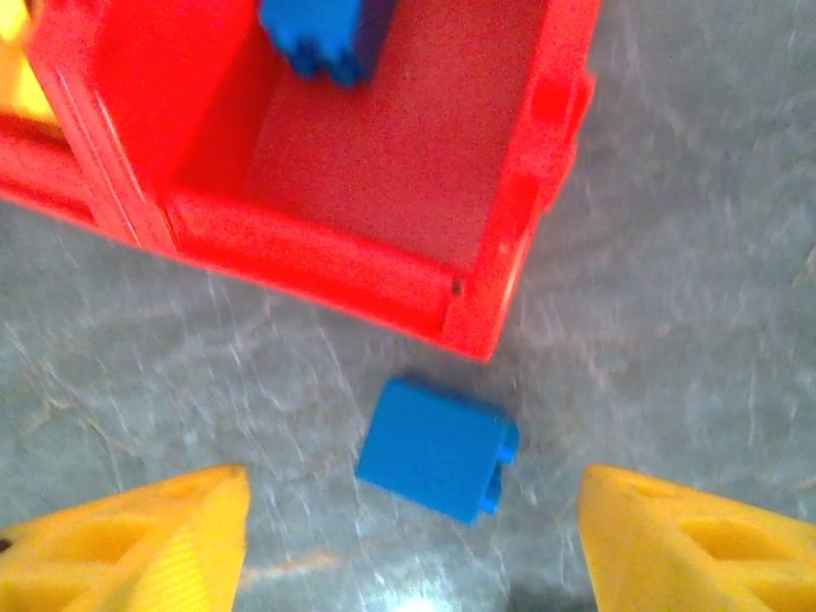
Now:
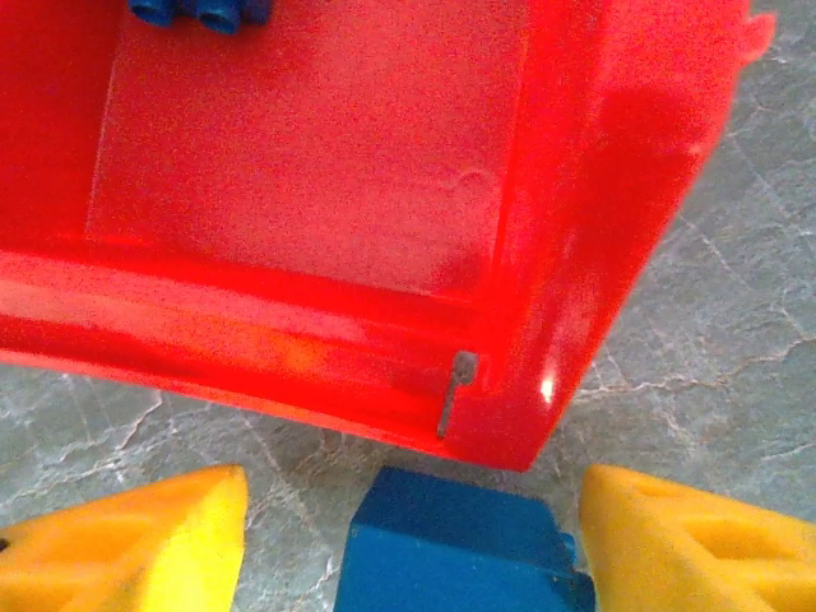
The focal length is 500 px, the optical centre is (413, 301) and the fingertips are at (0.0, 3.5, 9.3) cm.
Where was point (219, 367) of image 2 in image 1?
[318, 279]
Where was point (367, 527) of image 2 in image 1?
[393, 386]
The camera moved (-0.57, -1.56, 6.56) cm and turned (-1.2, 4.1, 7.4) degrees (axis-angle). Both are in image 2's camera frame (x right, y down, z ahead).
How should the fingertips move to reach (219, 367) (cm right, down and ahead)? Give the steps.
Same point in image 1: (318, 279)
Lens distortion: small
Without the rotation = (318, 279) rotated by (1.2, -4.1, -7.4) degrees = (278, 283)
Parallax in y = 283 - 367 = -84 px
Pixels from centre = 283 - 301 = -18 px
Depth = (focal length × move down - pixels from centre × move ahead) / parallax = (500 × (-1.56) - (-18) × 6.56) / (-84) = (-780 - (-118.08)) / (-84) = -661.92 / (-84) = 7.9 cm
Right of the camera = (x - centre x) × depth / focal length = (219 - 413) × 7.9 / 500 = -3.1 cm
Down from the camera = (y - centre y) × depth / focal length = (367 - 301) × 7.9 / 500 = 1.0 cm
From the fingertips = (right, down, depth) - fingertips = (-3.1, 1.0, 7.9) - (0.0, 3.5, 9.3) = (-3.1, -2.5, -1.4) cm
Between the fingers? no
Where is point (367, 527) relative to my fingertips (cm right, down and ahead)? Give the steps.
Same point in image 1: (393, 386)
Lens distortion: small
Without the rotation = (393, 386) rotated by (1.2, -4.1, -7.4) degrees = (368, 380)
Parallax in y = 380 - 527 = -147 px
Pixels from centre = 380 - 301 = 79 px
Depth = (focal length × move down - pixels from centre × move ahead) / parallax = (500 × (-1.56) - 79 × 6.56) / (-147) = (-780 - 518.24) / (-147) = -1298.24 / (-147) = 8.8 cm
Right of the camera = (x - centre x) × depth / focal length = (367 - 413) × 8.8 / 500 = -0.8 cm
Down from the camera = (y - centre y) × depth / focal length = (527 - 301) × 8.8 / 500 = 4.0 cm
From the fingertips = (right, down, depth) - fingertips = (-0.8, 4.0, 8.8) - (0.0, 3.5, 9.3) = (-0.8, 0.5, -0.5) cm
Between the fingers? yes
